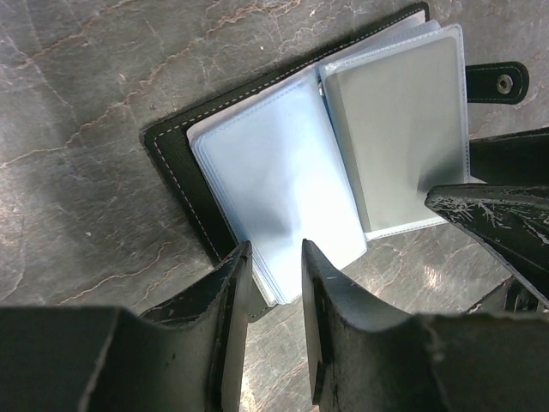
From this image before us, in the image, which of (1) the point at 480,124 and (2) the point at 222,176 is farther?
(1) the point at 480,124

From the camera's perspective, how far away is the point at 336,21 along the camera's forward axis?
15.0cm

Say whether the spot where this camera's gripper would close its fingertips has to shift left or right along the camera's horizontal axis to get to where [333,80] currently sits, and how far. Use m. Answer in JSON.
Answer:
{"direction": "right", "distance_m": 0.025}

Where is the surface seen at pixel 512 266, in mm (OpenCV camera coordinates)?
(104, 27, 149)

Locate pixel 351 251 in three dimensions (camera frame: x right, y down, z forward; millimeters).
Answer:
(38, 24, 178)

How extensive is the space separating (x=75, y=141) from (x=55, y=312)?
9.3cm

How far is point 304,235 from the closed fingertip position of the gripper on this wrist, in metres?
0.02

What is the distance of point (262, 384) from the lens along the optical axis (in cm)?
18.7

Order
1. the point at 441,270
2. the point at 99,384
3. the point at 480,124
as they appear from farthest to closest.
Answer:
1. the point at 441,270
2. the point at 480,124
3. the point at 99,384

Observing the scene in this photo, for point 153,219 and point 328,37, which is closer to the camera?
point 153,219

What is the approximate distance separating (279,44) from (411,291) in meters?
0.19

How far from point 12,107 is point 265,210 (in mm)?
93

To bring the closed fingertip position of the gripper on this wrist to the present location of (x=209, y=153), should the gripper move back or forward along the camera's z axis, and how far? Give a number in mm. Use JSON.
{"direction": "back", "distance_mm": 24}

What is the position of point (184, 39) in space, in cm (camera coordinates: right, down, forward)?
(-3.4, -5.9, 11.8)

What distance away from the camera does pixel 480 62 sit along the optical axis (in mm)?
217

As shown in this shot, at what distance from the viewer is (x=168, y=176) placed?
126 millimetres

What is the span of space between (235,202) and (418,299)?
185 mm

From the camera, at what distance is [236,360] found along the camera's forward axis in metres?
0.10

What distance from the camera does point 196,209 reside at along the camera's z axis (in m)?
0.13

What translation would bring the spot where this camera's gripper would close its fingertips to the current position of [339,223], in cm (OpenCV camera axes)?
(3.2, -1.1, 2.0)

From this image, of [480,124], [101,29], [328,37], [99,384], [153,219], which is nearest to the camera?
[99,384]

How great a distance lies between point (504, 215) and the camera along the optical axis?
139 millimetres

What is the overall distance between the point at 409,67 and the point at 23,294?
170mm

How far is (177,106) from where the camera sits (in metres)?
0.12

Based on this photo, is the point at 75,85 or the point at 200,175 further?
the point at 200,175

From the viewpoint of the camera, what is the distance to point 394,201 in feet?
0.56

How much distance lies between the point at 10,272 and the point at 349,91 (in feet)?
0.47
